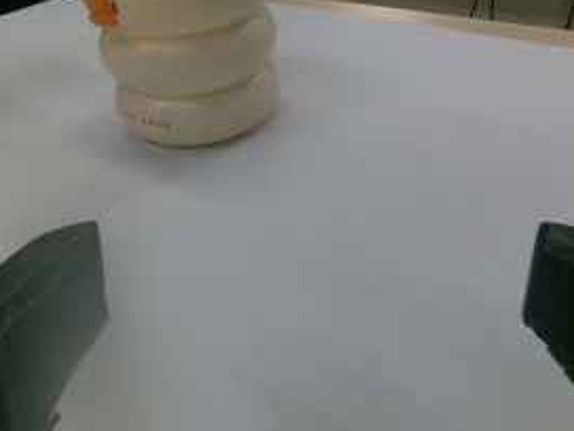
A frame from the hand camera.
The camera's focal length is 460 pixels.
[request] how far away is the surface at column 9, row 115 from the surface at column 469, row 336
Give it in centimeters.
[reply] Approximately 32.5 centimeters
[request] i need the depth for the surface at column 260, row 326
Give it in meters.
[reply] Approximately 0.169 meters
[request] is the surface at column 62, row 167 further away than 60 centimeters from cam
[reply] No
